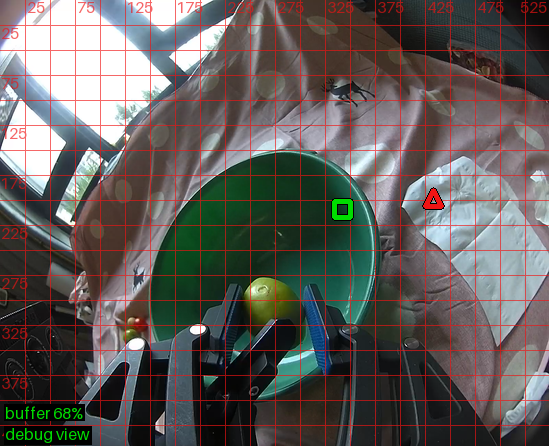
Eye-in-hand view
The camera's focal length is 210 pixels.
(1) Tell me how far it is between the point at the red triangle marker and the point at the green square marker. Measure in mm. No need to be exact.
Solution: 97 mm
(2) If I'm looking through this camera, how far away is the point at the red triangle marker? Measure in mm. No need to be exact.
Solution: 157 mm
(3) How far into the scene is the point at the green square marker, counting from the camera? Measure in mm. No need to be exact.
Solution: 162 mm
